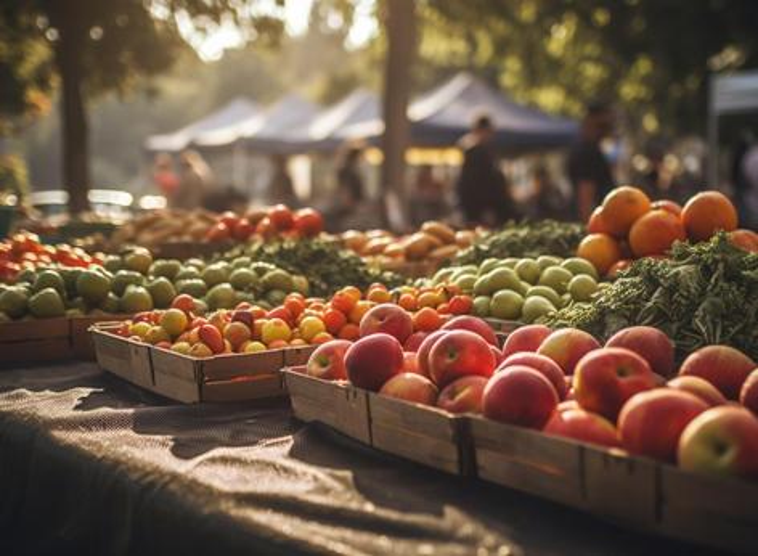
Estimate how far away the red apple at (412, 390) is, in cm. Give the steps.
Edges: (382, 386), (436, 399)
Physical size ≈ 15.1 cm
Size in the image = √((436 − 382)² + (399 − 386)²) = 56 px
Focal length ≈ 940 px
Depth = focal length × physical size ÷ size in the image = 940 × 15.1 ÷ 56 = 253.5 cm
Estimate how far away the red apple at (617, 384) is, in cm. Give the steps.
Edges: (581, 406), (642, 356)
Physical size ≈ 18.4 cm
Size in the image = √((642 − 581)² + (406 − 356)²) = 79 px
Depth = focal length × physical size ÷ size in the image = 940 × 18.4 ÷ 79 = 218.9 cm
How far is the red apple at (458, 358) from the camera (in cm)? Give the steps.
Edges: (427, 358), (496, 358)
Physical size ≈ 18.4 cm
Size in the image = 496 − 427 = 69 px
Depth = focal length × physical size ÷ size in the image = 940 × 18.4 ÷ 69 = 250.7 cm
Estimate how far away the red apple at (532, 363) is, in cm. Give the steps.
Edges: (500, 362), (568, 391)
Physical size ≈ 18.8 cm
Size in the image = √((568 − 500)² + (391 − 362)²) = 74 px
Depth = focal length × physical size ÷ size in the image = 940 × 18.8 ÷ 74 = 238.8 cm
